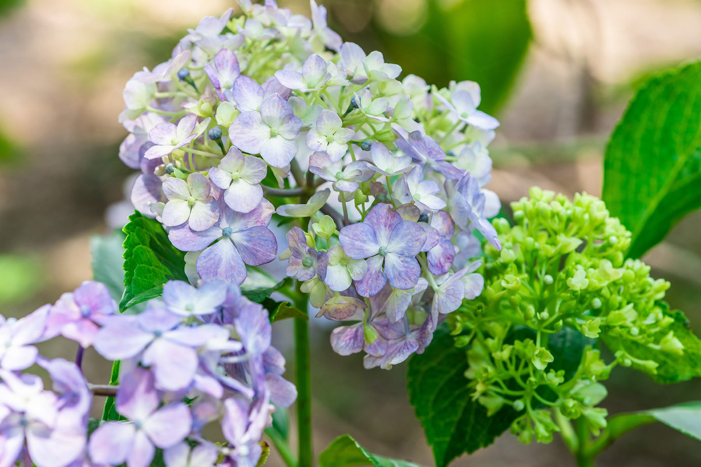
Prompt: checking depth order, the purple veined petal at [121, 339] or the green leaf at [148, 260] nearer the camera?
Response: The purple veined petal.

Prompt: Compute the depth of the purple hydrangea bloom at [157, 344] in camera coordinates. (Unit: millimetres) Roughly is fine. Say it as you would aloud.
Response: Two hundred ninety-two millimetres.

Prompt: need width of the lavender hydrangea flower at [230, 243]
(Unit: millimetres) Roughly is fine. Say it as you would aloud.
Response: Thirty-seven millimetres.

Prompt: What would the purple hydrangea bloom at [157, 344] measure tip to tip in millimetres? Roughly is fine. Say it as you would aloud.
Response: Forty-one millimetres.

